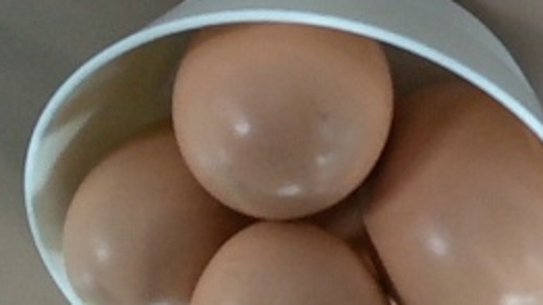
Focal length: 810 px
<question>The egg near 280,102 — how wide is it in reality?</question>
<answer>3.8 centimeters</answer>
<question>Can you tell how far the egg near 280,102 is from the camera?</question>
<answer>13.5 centimeters</answer>
